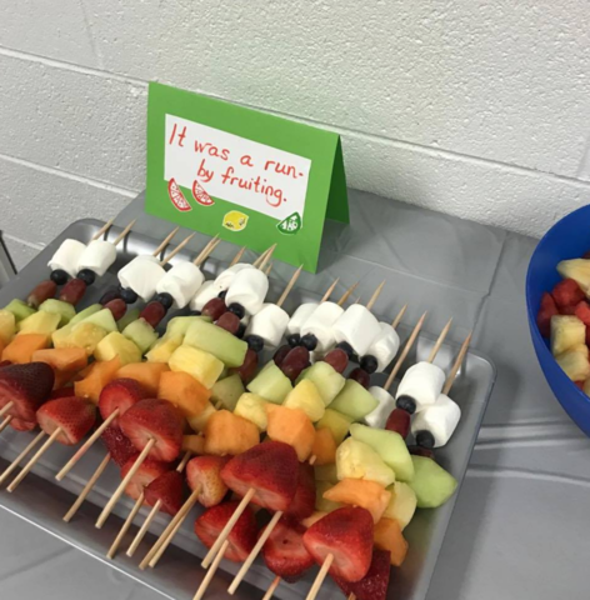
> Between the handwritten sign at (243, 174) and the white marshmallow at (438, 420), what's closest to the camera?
The closer one is the white marshmallow.
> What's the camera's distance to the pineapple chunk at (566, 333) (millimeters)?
I'd estimate 527 mm.
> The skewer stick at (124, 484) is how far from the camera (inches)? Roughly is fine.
Estimated at 20 in.
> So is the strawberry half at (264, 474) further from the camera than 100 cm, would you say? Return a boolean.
false
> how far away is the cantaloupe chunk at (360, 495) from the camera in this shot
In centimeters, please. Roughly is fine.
Depth: 48 cm.
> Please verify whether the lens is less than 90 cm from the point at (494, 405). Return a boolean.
true
